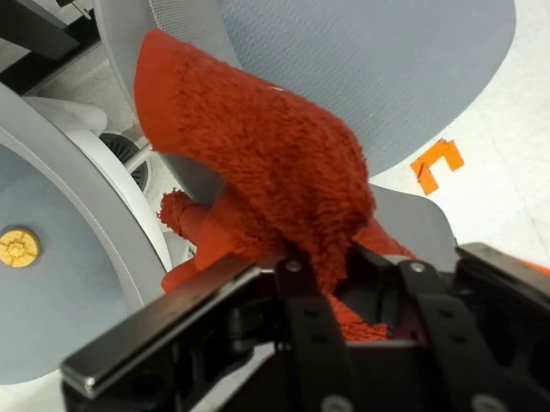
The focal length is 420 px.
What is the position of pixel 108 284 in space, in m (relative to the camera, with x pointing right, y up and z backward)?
(-0.326, -0.154, -0.798)

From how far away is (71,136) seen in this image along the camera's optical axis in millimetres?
676

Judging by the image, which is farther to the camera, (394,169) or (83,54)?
(394,169)

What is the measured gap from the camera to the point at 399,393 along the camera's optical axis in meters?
0.084

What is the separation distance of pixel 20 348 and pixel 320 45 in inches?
31.24

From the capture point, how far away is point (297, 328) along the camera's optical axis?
0.092 meters

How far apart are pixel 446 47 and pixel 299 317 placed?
2.504 feet

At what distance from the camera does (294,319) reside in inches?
3.75

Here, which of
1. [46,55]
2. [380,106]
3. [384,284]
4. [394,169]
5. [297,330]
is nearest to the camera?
[297,330]

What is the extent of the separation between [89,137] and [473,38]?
2.237 ft

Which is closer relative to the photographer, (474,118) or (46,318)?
(46,318)

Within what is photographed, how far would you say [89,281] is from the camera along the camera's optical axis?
788 mm

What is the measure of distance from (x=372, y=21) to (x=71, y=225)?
25.23 inches

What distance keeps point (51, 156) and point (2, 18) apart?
47.8 centimetres

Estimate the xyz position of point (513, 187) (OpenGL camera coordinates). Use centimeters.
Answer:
(73.6, 5.8, -137.6)

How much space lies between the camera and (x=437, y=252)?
450 millimetres

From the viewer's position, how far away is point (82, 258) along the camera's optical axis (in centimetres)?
77.9

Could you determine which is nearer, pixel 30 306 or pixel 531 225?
pixel 30 306

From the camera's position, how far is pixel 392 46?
2.346 ft

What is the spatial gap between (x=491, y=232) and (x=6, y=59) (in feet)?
4.902

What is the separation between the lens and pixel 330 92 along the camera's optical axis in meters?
0.690

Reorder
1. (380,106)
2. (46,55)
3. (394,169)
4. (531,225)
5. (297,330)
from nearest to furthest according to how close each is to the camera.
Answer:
1. (297,330)
2. (380,106)
3. (46,55)
4. (394,169)
5. (531,225)

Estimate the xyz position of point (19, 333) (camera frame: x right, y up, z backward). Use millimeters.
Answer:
(-500, -250, -783)
